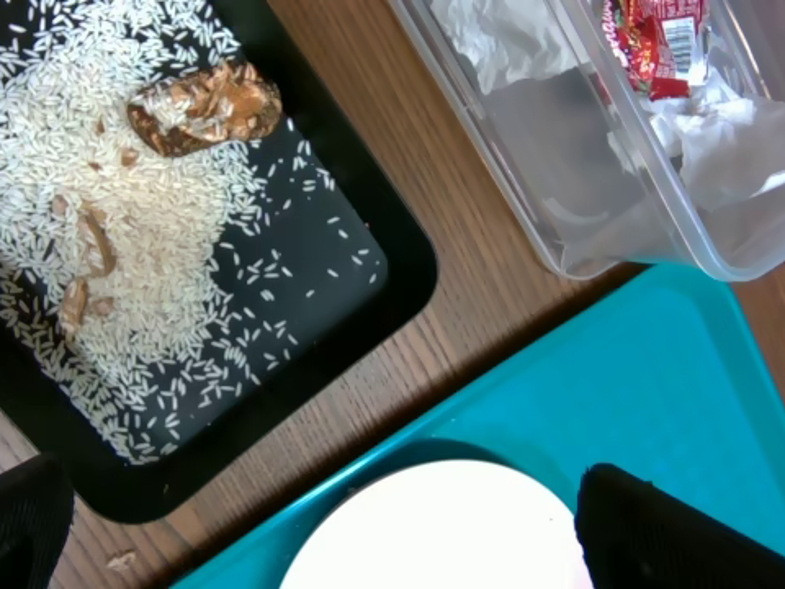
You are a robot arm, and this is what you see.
the pale plate located at <424, 524> left-right offset from the jaws: 2.1 inches right
fingertip-to-teal tray located at <718, 378> lateral offset: 9.7 inches right
distance from camera to the teal tray located at <718, 378>: 13.0 inches
the pale plate located at <424, 524> distance from lens: 11.3 inches
